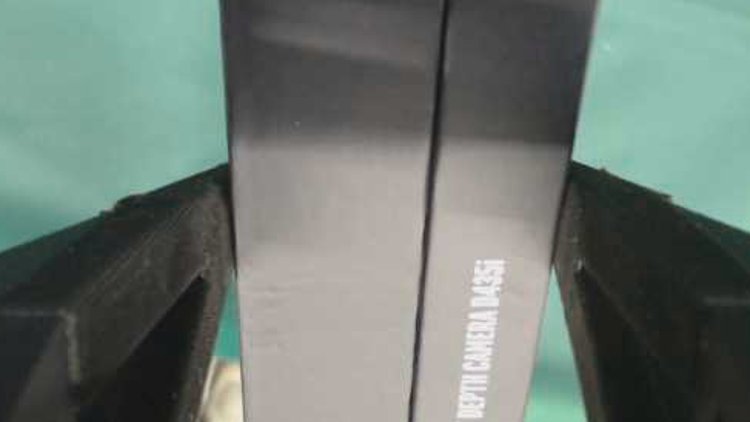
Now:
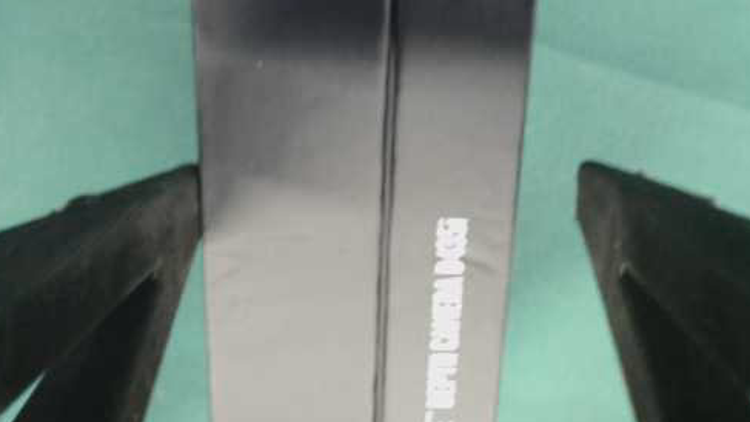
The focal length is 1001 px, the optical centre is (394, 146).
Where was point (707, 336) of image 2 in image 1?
on the gripper
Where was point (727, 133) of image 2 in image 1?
out of view
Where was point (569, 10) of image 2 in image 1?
out of view
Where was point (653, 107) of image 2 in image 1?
out of view
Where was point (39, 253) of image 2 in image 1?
on the gripper
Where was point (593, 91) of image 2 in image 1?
out of view
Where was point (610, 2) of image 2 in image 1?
out of view
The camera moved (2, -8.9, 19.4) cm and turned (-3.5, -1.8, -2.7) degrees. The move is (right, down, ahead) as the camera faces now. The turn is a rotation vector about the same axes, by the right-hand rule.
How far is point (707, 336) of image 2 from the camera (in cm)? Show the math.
In image 1: it moves with the camera, so can't triangulate
Depth ≈ 10.9 cm
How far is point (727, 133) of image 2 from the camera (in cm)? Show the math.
In image 1: out of view, so can't triangulate
Depth ≈ 24.8 cm
